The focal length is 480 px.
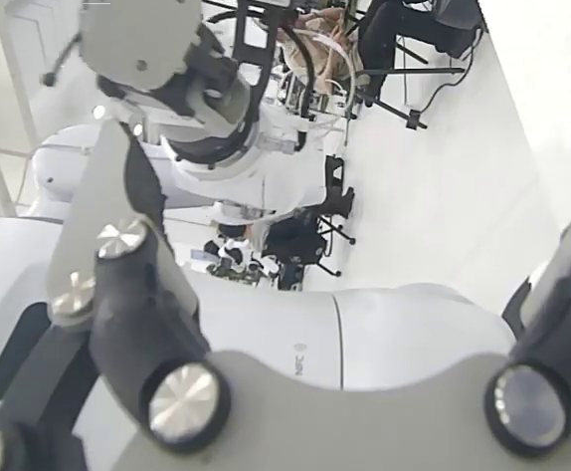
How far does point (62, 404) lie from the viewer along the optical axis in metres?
0.090

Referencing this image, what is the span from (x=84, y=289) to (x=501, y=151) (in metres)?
1.996

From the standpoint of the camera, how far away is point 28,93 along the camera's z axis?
4529mm

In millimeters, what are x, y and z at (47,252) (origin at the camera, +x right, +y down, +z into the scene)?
(-215, 6, 487)

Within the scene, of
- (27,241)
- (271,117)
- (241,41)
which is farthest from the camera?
(27,241)

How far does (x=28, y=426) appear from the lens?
8.4cm

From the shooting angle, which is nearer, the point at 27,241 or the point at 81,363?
the point at 81,363

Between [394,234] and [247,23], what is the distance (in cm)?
302.7

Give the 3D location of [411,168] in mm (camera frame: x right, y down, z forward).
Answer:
(869, -451, 2983)

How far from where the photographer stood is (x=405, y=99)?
299.4cm

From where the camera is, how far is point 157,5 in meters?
0.198

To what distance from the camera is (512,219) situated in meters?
1.700

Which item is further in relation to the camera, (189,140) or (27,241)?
(27,241)

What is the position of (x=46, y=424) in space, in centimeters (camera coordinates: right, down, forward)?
(-3.4, 2.6, 8.6)

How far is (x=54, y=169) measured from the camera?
0.589m

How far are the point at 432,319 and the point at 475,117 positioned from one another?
6.241ft

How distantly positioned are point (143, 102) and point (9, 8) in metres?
4.986

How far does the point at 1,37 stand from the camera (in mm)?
3925

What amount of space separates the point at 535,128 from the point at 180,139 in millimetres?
274

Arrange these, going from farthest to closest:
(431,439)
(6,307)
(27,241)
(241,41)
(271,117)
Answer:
(27,241), (6,307), (271,117), (241,41), (431,439)

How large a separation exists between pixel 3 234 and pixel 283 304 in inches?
10.95

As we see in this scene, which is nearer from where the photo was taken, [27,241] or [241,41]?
[241,41]

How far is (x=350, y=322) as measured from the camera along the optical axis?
1.625 feet
